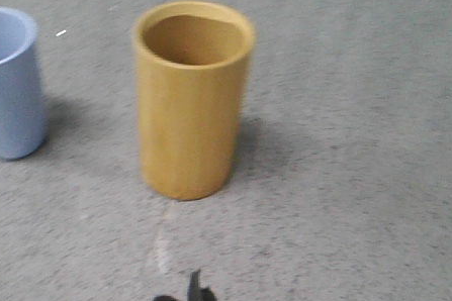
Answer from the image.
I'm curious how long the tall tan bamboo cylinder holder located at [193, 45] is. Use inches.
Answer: 5.9 inches
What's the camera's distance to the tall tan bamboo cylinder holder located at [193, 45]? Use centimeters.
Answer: 38.0 centimeters
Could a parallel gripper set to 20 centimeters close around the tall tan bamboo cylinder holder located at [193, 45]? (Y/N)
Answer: Y
